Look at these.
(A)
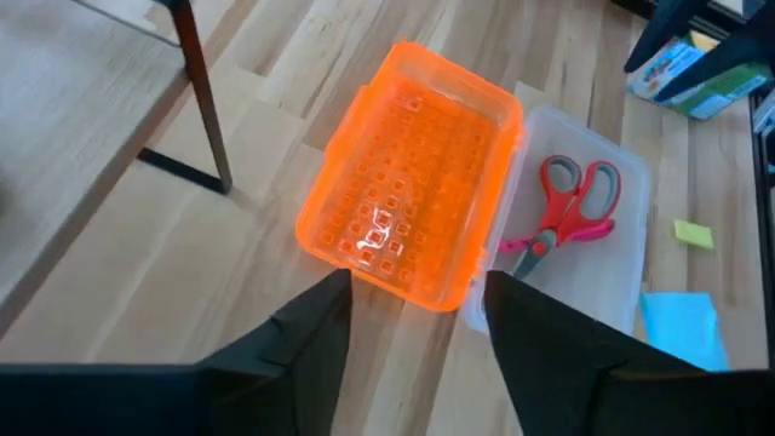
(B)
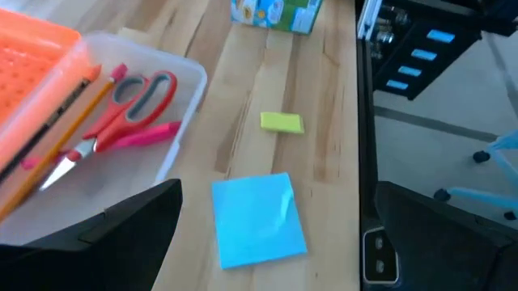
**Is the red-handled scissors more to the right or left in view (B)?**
left

